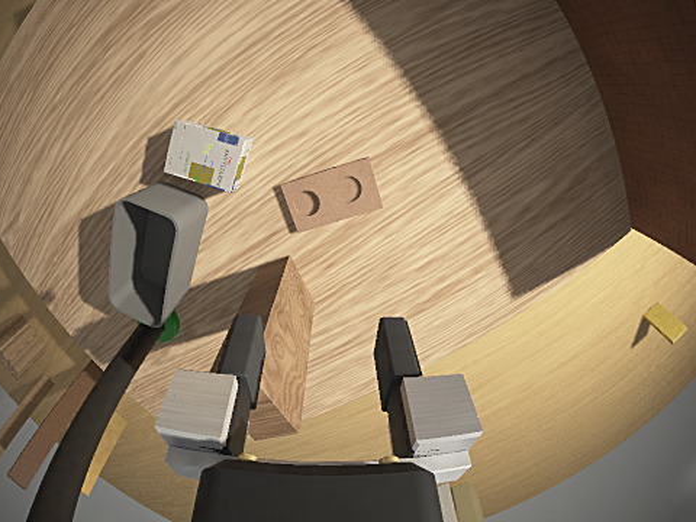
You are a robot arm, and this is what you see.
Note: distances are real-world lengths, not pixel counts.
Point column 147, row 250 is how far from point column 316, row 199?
29.8cm
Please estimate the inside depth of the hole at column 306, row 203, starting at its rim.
0.7cm
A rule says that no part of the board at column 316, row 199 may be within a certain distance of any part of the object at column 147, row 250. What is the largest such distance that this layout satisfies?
11.7cm
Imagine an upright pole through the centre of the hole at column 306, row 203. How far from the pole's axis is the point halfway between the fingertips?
4.3cm
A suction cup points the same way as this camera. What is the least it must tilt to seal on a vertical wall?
66 degrees
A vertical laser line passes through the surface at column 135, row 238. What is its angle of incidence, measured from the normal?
90 degrees
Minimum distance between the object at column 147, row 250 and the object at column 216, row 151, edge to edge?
2.8cm
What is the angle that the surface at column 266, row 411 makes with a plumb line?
90 degrees
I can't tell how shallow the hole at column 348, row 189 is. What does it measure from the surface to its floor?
0.4cm
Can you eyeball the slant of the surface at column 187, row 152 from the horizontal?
0 degrees
